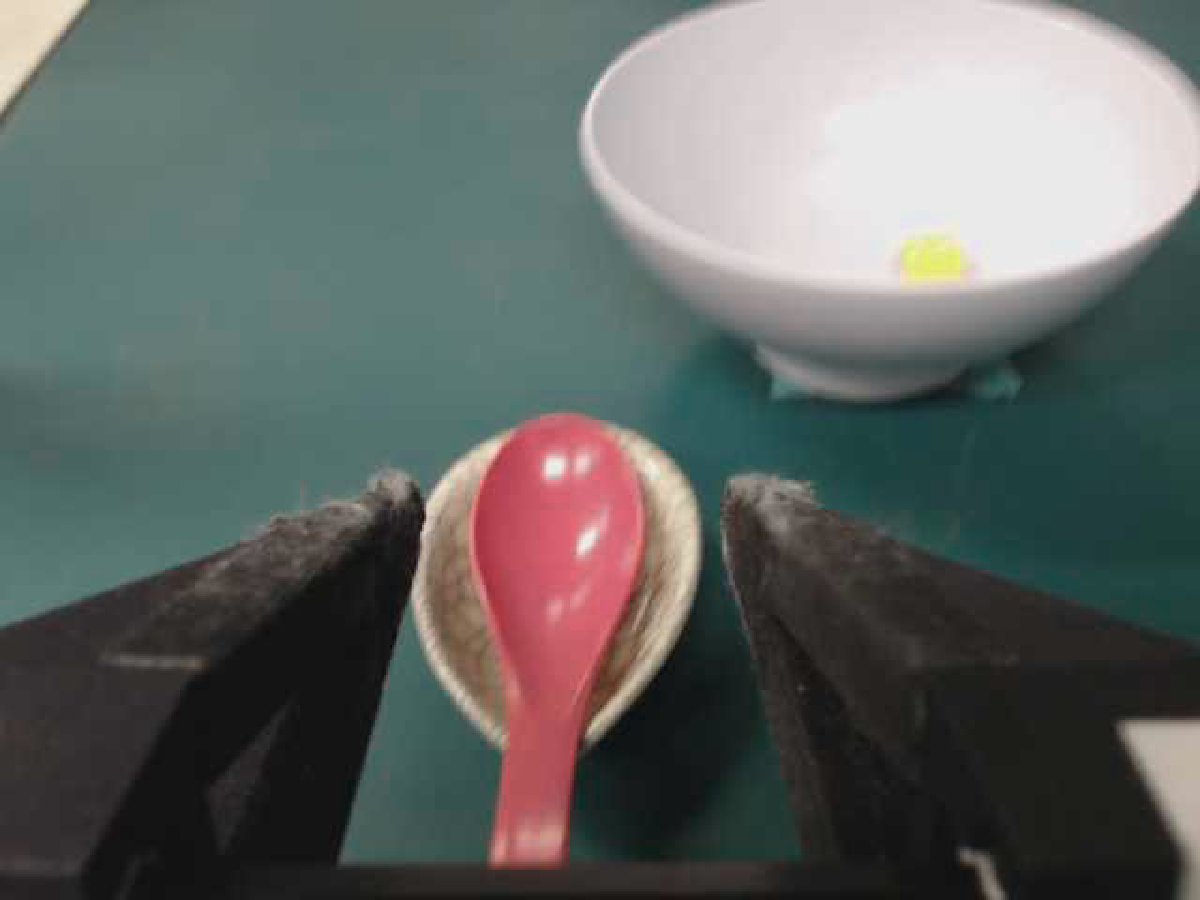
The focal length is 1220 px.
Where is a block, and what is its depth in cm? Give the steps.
Location: (932, 257)
Opposite edges: (900, 261), (963, 256)
Size in the image = sqrt((963 - 900)^2 + (261 - 256)^2) = 63 px
True size ≈ 1.7 cm
Distance from the camera = focal length * true size / size in the image = 1220 * 1.7 / 63 = 32.9 cm
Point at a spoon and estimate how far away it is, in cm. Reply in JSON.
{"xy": [557, 544], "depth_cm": 26.6}
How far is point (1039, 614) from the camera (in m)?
0.096
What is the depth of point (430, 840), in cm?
24.5
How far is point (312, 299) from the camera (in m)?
0.389
